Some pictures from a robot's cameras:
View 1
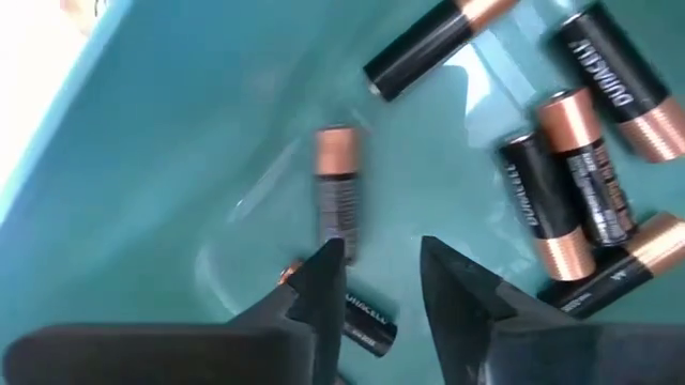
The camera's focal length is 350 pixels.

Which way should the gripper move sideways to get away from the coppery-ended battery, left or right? left
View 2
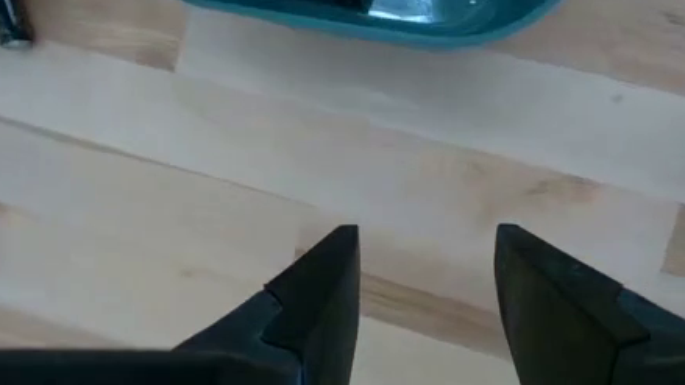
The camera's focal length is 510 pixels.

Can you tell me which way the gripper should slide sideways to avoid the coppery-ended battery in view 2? right
